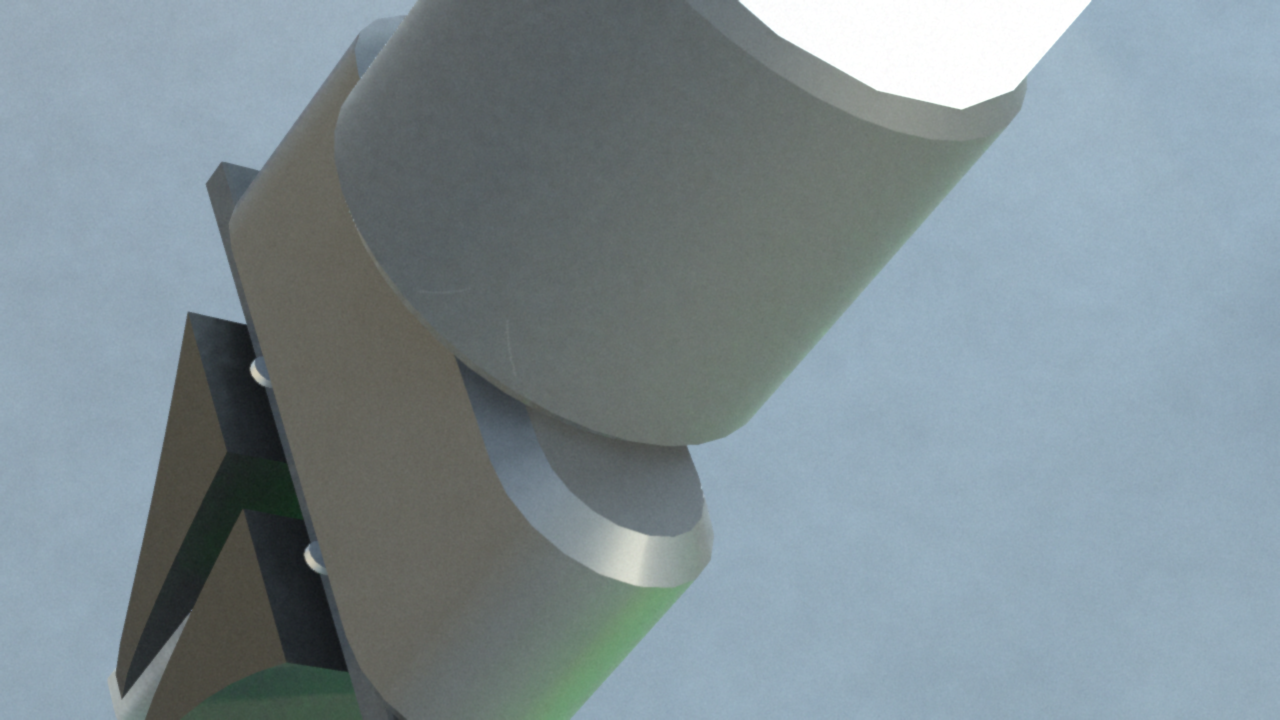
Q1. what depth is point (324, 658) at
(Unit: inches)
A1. Estimated at 18.6 in.

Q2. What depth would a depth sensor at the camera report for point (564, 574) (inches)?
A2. 17.3 in from the camera.

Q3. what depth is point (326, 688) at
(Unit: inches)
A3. Approximately 19.1 in.

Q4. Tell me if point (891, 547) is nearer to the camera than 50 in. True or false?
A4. false

